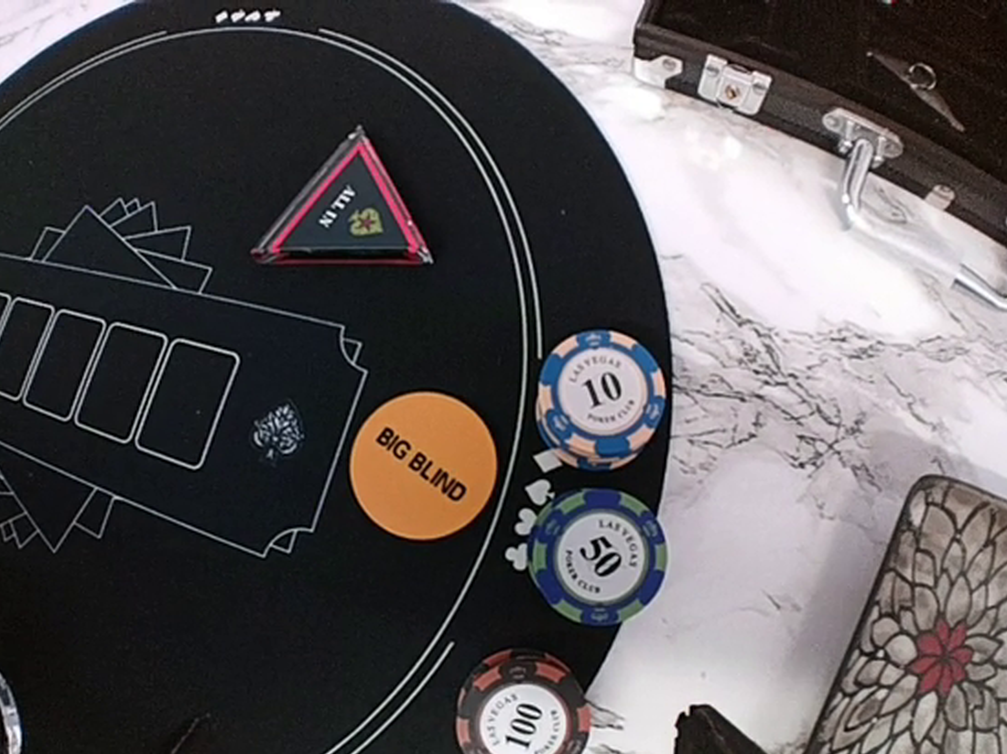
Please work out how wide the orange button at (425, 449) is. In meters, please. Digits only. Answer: 0.048
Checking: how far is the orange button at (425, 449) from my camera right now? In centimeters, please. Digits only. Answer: 20.8
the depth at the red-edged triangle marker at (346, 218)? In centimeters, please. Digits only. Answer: 22.9
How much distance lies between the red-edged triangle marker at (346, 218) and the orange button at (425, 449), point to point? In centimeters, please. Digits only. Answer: 9.5
